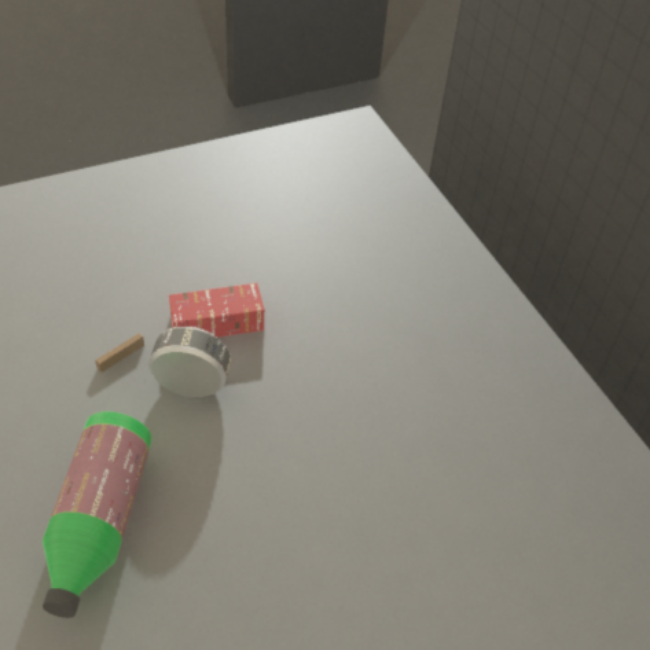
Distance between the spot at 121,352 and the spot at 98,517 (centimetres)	24.1
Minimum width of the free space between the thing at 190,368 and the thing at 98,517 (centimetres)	7.8
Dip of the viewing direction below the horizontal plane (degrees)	48
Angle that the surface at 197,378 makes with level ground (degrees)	90
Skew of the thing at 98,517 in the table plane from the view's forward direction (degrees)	3
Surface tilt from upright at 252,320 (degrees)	0
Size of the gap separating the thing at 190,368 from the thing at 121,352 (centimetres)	4.5
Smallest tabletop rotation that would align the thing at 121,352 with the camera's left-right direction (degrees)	45
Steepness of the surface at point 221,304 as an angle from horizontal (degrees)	0
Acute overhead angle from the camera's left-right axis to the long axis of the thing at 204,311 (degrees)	14
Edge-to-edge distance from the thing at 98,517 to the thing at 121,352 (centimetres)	9.8
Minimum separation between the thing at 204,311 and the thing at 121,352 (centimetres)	3.6
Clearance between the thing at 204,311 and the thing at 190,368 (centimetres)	4.0
